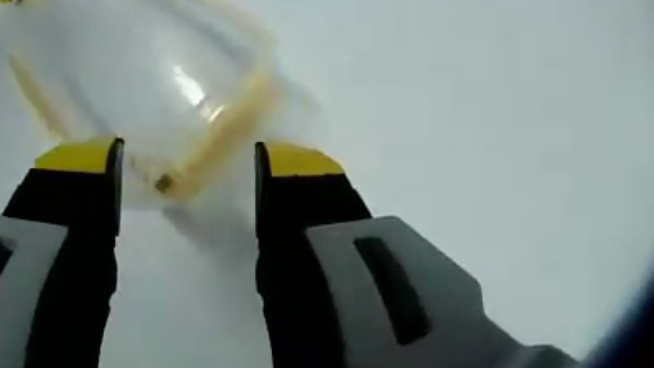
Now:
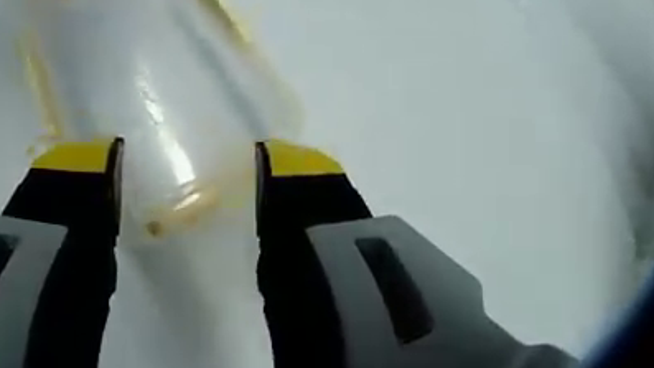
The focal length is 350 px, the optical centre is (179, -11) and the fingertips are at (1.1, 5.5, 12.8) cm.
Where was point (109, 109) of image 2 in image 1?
[105, 97]
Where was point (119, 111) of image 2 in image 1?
[113, 95]
